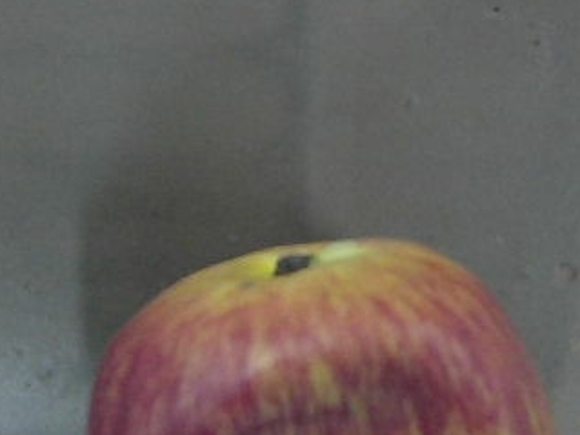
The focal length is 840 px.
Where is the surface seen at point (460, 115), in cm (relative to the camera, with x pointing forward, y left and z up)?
(15.5, -3.2, 1.9)

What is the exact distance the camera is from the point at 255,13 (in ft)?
0.494

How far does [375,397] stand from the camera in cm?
10.5

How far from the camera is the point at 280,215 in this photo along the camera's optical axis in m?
0.156

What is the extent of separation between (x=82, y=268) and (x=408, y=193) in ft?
0.201

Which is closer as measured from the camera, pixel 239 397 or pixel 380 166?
pixel 239 397

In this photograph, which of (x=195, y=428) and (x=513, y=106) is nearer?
(x=195, y=428)

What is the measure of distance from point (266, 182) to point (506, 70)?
0.049m

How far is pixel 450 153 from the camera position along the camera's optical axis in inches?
6.13

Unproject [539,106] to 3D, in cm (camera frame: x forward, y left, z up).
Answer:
(15.6, -4.6, 2.1)

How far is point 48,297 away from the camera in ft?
0.511

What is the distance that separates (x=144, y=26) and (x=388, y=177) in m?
0.052

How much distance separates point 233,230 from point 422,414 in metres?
0.061

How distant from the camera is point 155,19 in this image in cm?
15.0

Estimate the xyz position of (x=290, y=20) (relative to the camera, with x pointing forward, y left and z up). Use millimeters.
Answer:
(151, 0, 36)

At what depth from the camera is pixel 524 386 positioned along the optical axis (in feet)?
0.528

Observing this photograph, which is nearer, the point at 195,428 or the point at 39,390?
the point at 195,428

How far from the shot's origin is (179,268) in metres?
0.156

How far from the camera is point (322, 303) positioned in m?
0.112

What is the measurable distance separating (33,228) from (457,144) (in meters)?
0.079

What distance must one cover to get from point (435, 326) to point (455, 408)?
1.1 centimetres
